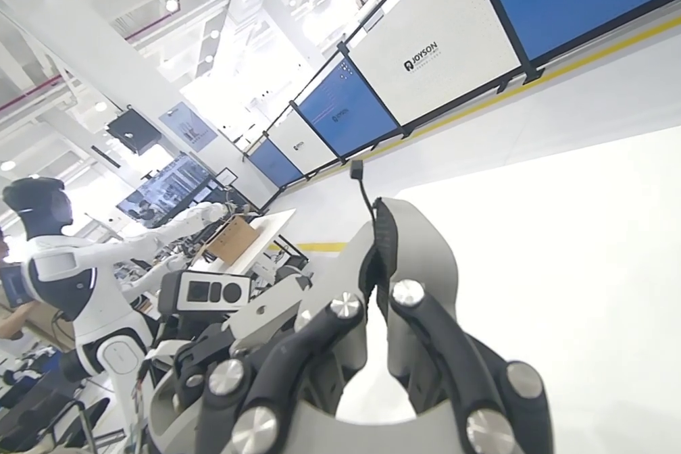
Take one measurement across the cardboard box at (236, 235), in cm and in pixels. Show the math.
Real span ≈ 23.7 cm
Endpoints: (217, 257), (248, 222)
Span in pixels = √((248 − 217)² + (257 − 222)²) = 47 px
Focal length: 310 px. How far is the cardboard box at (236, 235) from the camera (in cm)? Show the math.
Depth = focal length × real span ÷ span in pixels = 310 × 23.7 ÷ 47 = 156.3 cm
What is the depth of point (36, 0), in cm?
369.4
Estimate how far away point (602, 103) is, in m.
1.515
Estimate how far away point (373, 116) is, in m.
3.304
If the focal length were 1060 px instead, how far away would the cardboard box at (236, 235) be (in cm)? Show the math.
Depth = focal length × real span ÷ span in pixels = 1060 × 23.7 ÷ 47 = 534.5 cm
